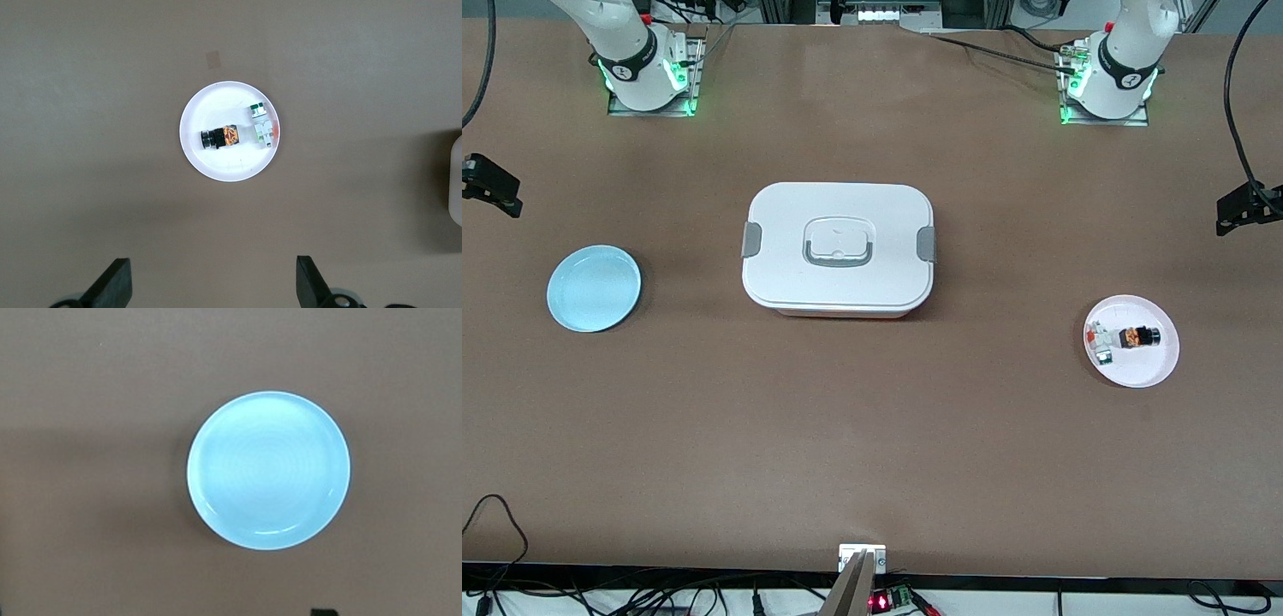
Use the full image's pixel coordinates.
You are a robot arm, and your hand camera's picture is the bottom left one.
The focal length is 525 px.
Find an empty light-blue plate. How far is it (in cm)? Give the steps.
Position in the image: (268, 469)
Opposite edges: (187, 471), (350, 471)
Apparent span = 350 - 187 = 163 px
Physical span: about 18.5 cm
Depth = focal length * physical span / apparent span = 525 * 18.5 / 163 = 59.6 cm
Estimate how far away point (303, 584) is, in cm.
63.0
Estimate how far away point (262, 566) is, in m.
0.63
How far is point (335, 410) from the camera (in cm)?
59.8
